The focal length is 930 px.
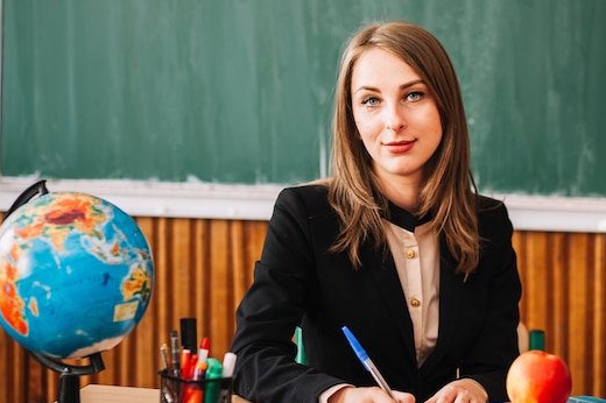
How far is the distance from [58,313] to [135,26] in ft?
7.25

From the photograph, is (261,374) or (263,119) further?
(263,119)

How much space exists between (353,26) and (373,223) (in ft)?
4.71

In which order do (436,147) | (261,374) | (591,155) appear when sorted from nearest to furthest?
(261,374), (436,147), (591,155)

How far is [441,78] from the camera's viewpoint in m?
2.06

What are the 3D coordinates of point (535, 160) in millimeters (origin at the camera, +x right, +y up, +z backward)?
(800, 142, -3192)

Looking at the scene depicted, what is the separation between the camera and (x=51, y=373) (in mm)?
3505

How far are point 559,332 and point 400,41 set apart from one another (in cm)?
153

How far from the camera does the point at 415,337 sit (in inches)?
79.8

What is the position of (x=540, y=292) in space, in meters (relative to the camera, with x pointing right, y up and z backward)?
(0.81, -0.31, -3.18)

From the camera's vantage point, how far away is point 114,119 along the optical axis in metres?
3.46

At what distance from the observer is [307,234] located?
2029 mm

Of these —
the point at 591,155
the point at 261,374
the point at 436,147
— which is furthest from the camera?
the point at 591,155

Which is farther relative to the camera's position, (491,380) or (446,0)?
(446,0)

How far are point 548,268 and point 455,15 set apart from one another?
0.93m

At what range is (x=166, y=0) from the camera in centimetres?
341

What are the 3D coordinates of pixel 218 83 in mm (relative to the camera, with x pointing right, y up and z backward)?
(-307, 430, -3388)

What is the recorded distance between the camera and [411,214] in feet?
6.78

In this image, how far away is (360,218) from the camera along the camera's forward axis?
2041 mm

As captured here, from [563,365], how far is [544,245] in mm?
1913

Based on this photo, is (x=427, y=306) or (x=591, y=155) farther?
(x=591, y=155)

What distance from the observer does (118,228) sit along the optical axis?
1.46 metres

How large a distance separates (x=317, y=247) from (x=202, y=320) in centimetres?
148
